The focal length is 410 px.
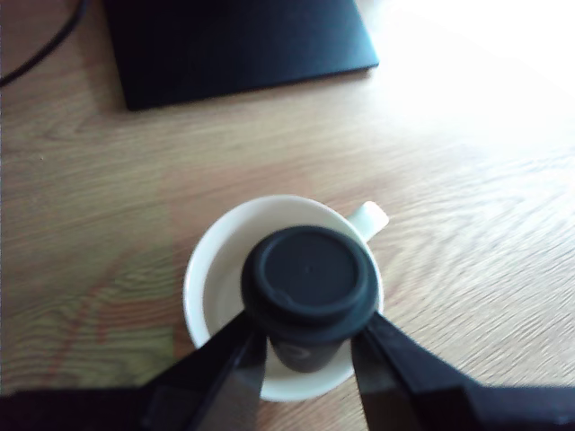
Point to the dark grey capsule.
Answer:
(308,281)

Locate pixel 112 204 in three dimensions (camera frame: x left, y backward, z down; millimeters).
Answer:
(106, -249, -7)

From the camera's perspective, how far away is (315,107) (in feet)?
0.951

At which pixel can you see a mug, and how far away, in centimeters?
(208, 293), 18.6 centimeters

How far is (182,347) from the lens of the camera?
0.228 m

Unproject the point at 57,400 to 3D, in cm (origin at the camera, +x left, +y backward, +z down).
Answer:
(3.2, -5.7, 2.6)

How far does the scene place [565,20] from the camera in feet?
1.150

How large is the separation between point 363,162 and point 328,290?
19.2cm

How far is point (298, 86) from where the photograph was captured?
29.4 cm

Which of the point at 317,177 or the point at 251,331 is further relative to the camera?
the point at 317,177

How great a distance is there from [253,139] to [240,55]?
6.5 cm

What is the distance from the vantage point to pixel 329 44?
0.302 metres

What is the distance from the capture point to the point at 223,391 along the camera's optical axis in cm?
8.4

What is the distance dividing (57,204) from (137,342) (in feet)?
0.317

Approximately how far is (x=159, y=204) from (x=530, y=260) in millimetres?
244

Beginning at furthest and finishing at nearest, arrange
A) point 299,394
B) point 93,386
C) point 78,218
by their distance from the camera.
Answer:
point 78,218, point 93,386, point 299,394

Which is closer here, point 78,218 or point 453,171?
point 78,218

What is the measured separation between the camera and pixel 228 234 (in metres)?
0.187

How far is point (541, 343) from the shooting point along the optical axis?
0.839ft
